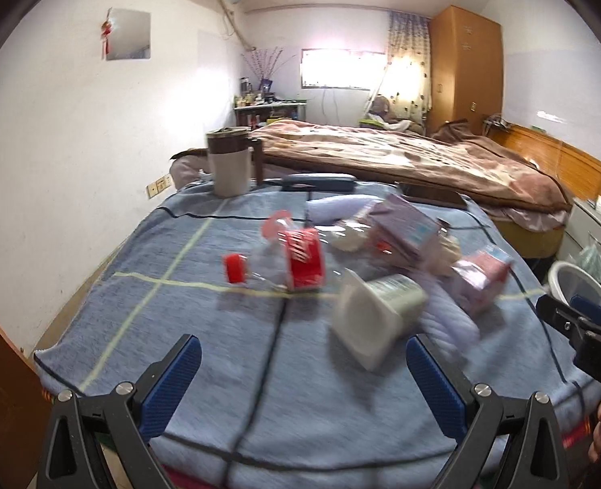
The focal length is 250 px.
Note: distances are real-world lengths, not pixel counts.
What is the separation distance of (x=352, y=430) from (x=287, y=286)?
15.3 centimetres

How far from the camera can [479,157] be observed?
1301 mm

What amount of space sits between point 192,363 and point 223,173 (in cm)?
40.5

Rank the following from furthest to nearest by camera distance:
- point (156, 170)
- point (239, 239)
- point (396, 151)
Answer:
point (156, 170) > point (396, 151) > point (239, 239)

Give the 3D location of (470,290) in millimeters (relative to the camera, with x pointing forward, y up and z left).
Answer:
(184, -38, -154)

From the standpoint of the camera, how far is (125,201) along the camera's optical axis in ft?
3.768

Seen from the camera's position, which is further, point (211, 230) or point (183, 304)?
point (211, 230)

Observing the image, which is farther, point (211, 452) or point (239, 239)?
point (239, 239)

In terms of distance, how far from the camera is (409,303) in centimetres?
17.0

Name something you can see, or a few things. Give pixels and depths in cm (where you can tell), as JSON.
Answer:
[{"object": "brown-and-white mug", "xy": [230, 164], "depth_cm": 43.0}, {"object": "purple carton", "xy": [407, 232], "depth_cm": 21.1}, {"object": "dark case", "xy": [318, 181], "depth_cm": 47.4}, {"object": "crushed clear bottle", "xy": [294, 256]}, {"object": "blue-blanketed table", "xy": [226, 350], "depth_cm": 18.6}, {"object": "white yoghurt cup", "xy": [379, 313], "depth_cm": 15.9}]

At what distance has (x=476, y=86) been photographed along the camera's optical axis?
1462 mm

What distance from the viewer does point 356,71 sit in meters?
2.258

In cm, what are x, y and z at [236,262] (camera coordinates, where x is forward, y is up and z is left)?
(22.8, -1.6, 6.0)

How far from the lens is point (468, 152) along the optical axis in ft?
4.696

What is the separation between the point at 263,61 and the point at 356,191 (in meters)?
2.776

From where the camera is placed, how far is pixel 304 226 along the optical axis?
0.359 m

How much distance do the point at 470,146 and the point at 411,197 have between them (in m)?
1.663

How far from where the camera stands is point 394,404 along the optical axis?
14.0 cm
